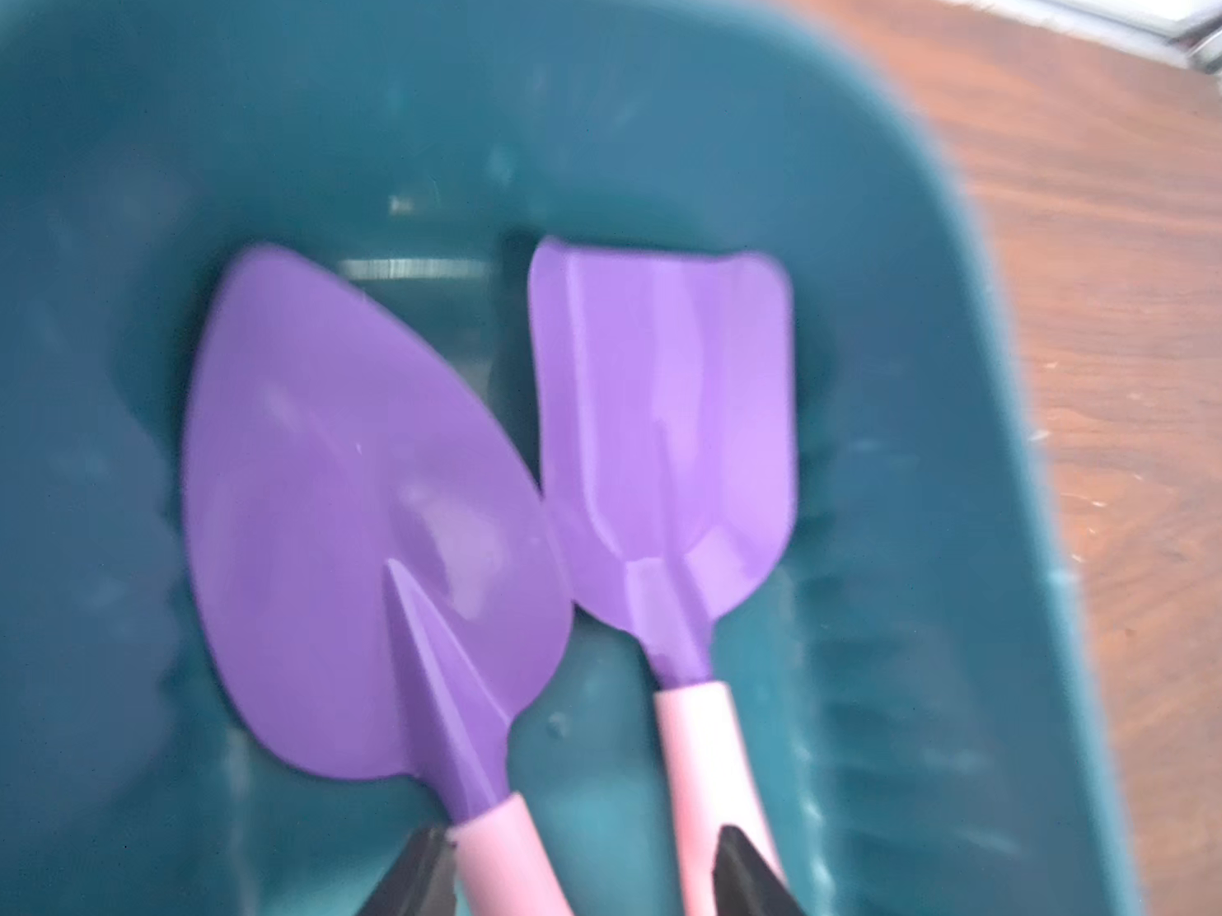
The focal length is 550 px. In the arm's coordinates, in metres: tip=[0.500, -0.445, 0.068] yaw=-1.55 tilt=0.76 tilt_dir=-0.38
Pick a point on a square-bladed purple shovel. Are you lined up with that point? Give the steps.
Square-bladed purple shovel: pixel (671, 429)
Spot straight below the gripper: (523, 786)
Error right in the image ~ 0.031 m
Error up in the image ~ 0.075 m
Image right, in the arm's axes = (cos(yaw), sin(yaw)) = (cos(-1.55), sin(-1.55)) = (0.021, -1.000)
Image up, in the arm's axes = (-sin(yaw), cos(yaw)) = (1.000, 0.021)
Move = error right * image right + error up * image up = 0.031 * (0.021, -1.000) + 0.075 * (1.000, 0.021) = (0.076, -0.029) m
Target = tip + move = (0.500, -0.445) + (0.076, -0.029) = (0.576, -0.474) m
Length of the move = sqrt(0.076**2 + (-0.029)**2) = 0.081 m
Lined up (within 0.02 m)? 0.081 >= 0.02, so no
